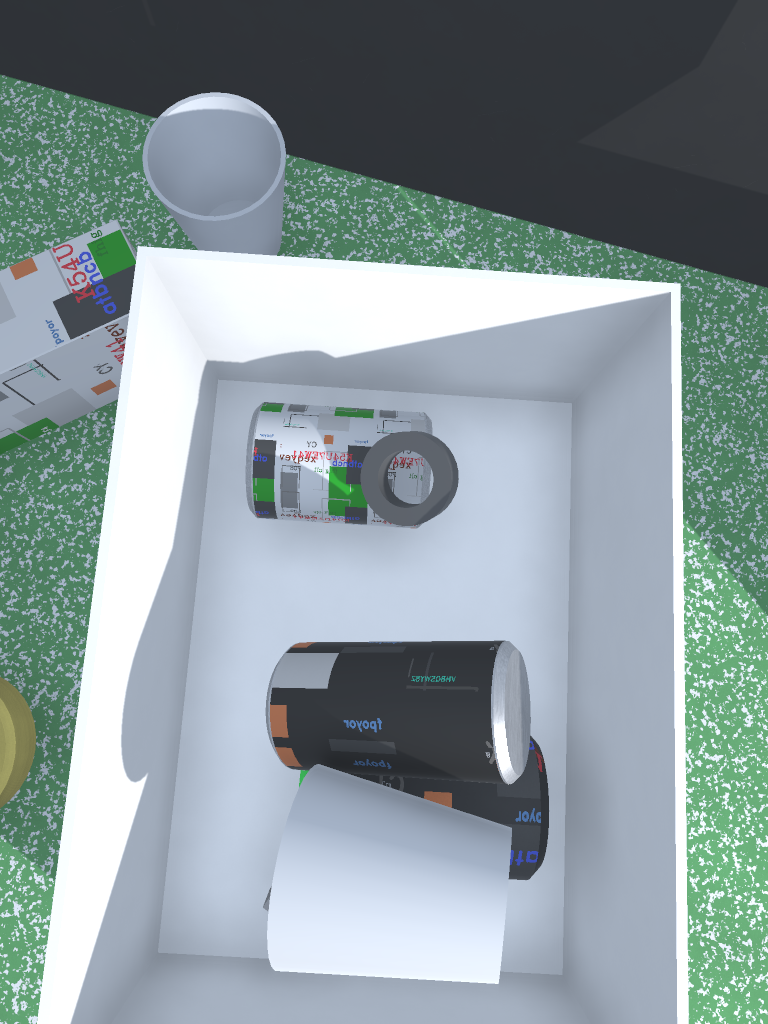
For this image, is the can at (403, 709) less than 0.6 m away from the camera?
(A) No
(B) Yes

(B) Yes

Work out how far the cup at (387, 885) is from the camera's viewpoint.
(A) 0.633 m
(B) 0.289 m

(B) 0.289 m

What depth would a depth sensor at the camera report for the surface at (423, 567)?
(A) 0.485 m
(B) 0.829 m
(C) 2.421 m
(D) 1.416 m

(A) 0.485 m

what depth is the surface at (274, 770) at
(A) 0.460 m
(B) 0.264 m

(A) 0.460 m

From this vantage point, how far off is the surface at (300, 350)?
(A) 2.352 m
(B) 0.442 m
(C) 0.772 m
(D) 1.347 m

(B) 0.442 m

